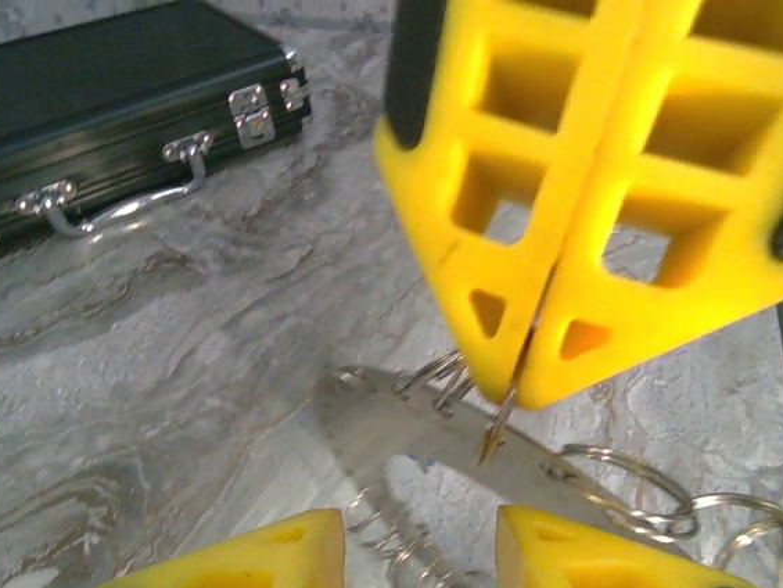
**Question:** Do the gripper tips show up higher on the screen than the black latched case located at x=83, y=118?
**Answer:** no

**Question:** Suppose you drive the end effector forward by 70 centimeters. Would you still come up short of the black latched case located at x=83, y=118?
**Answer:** no

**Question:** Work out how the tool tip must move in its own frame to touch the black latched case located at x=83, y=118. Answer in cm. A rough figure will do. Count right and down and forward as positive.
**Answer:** [-21, -5, 29]

